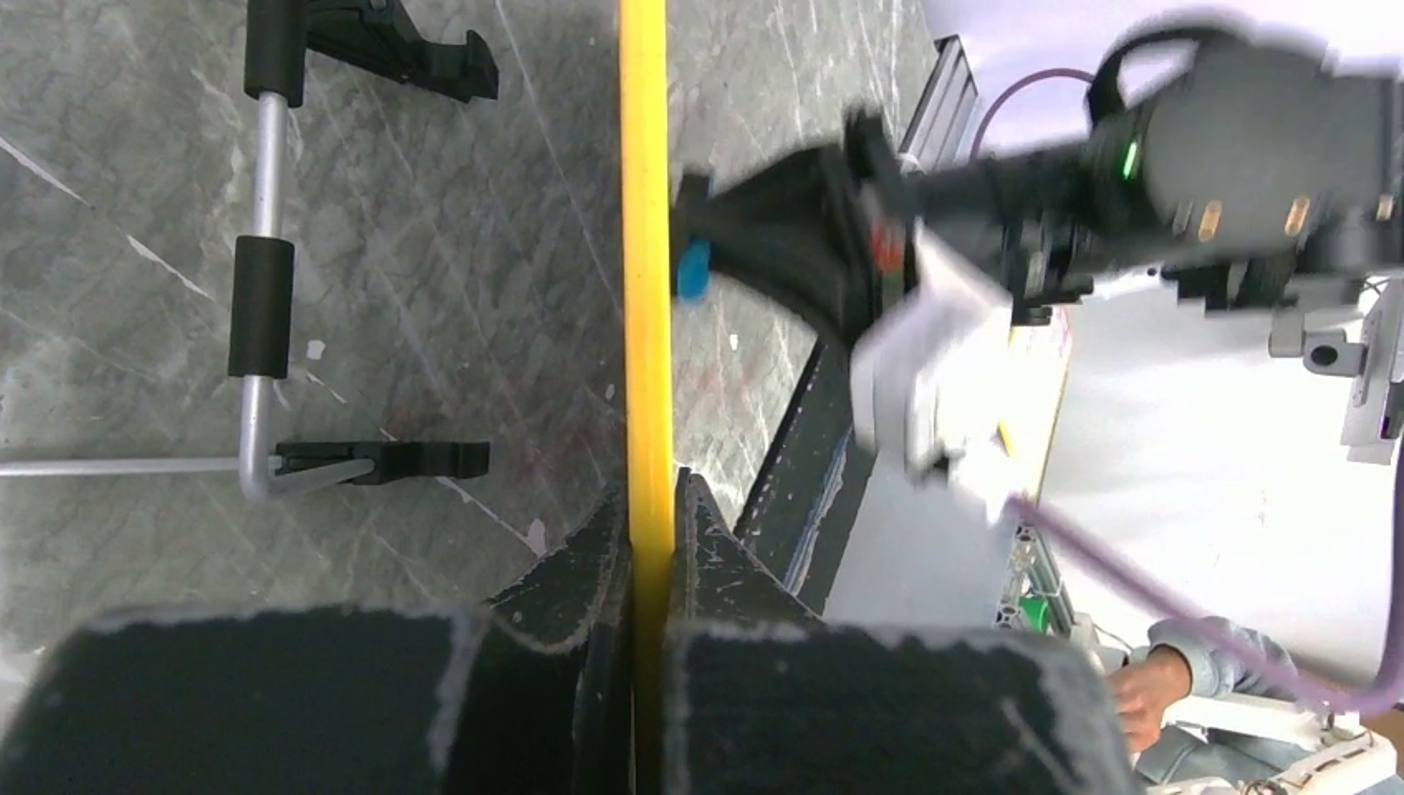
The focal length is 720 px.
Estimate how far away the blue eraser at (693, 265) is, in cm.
31.7
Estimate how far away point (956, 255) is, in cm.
26.9
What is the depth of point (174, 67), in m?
0.22
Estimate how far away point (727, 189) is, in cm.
32.6
